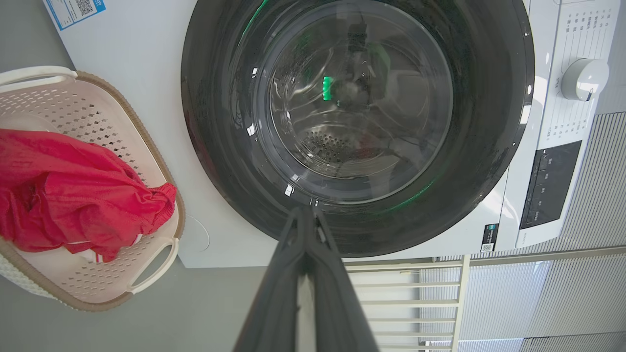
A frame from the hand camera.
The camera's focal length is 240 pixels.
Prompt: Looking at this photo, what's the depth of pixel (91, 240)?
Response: 28.3 centimetres

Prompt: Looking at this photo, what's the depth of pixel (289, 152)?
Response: 40.1 centimetres

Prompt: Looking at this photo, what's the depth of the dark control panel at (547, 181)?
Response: 34.9 centimetres

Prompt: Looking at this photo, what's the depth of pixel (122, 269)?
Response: 34.7 centimetres

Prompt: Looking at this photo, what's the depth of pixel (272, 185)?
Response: 38.3 centimetres

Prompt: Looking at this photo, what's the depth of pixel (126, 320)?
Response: 41.1 centimetres

